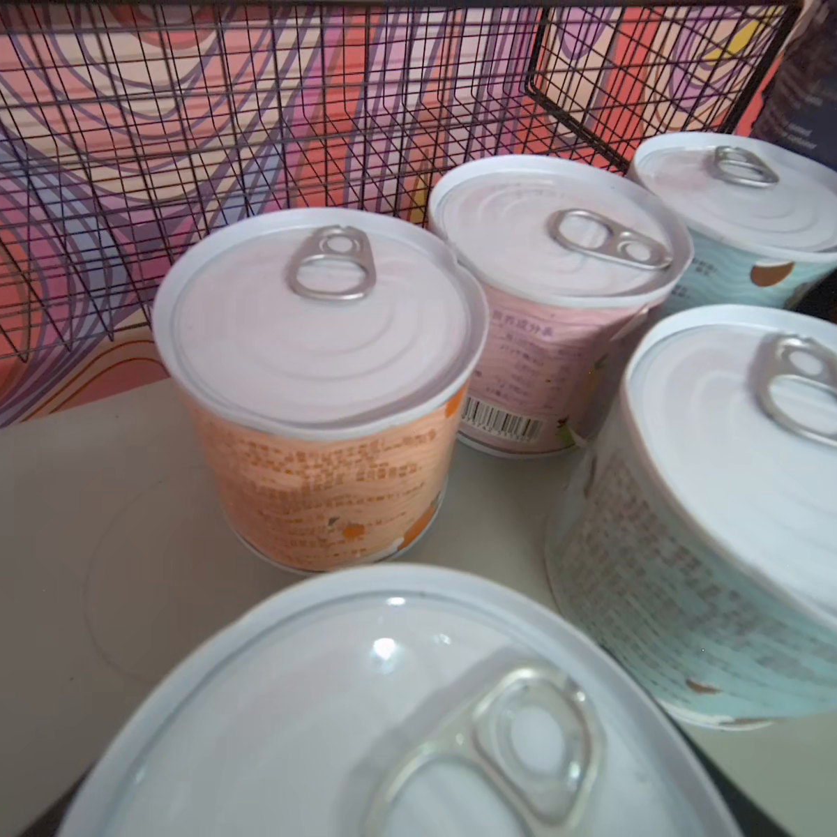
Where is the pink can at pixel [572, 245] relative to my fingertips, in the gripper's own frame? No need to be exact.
right: 5 cm, up: 7 cm, forward: 7 cm
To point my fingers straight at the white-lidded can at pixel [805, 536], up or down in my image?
up
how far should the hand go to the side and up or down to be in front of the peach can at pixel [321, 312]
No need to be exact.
left: 2 cm, up: 6 cm
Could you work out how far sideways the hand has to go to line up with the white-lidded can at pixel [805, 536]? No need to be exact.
right: 7 cm
